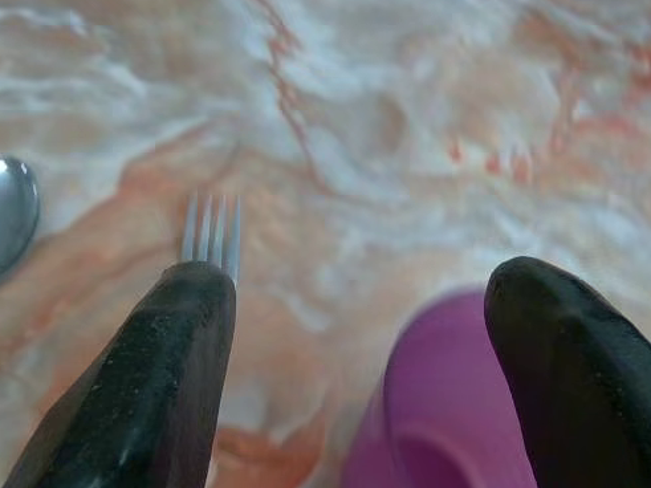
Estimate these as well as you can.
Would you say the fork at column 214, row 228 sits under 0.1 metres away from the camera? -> Nope.
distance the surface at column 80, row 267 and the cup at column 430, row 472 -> About 0.158 metres.
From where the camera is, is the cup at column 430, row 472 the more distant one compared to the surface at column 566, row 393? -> Yep.
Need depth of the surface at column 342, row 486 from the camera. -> About 0.181 metres.
